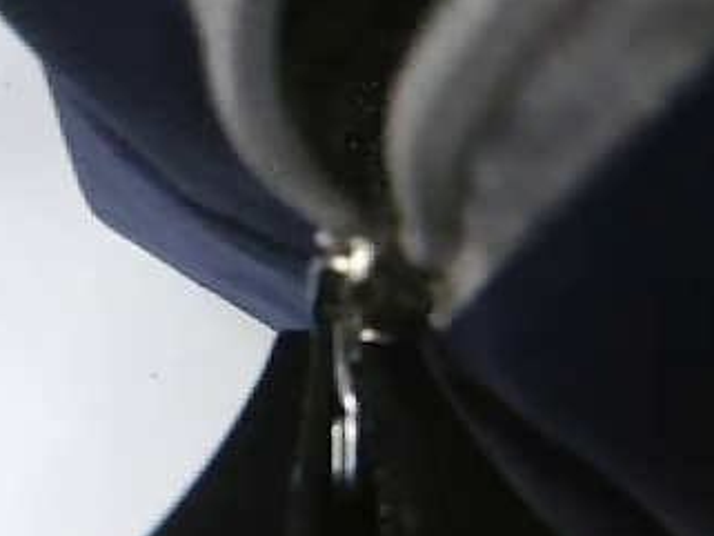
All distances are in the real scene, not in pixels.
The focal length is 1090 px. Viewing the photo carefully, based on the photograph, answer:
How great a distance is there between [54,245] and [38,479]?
0.047m

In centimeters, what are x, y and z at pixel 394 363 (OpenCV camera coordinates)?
(0.4, 0.9, 10.7)

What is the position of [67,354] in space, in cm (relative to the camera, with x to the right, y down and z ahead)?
(-5.7, 1.7, 21.9)

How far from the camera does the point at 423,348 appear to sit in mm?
111

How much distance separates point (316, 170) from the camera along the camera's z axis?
0.333ft

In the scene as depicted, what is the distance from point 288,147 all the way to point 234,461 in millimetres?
28

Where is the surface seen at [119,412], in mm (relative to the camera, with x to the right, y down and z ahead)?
(-46, 28, 215)

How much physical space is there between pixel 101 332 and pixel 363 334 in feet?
0.392

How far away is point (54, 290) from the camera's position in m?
0.224

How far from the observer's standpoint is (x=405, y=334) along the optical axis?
4.43 inches

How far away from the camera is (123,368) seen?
21.8cm

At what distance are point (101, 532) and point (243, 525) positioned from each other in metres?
0.136

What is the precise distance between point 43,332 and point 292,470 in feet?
0.473

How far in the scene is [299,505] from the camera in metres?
0.084

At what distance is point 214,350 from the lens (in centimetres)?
21.9

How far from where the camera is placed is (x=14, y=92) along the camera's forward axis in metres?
0.238

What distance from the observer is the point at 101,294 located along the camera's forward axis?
0.732 feet
